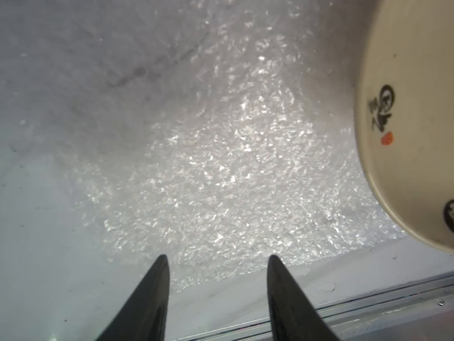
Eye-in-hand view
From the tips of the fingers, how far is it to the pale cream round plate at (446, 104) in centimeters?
12.8 cm

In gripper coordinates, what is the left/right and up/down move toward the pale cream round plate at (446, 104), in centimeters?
right by 10.8 cm, up by 5.7 cm

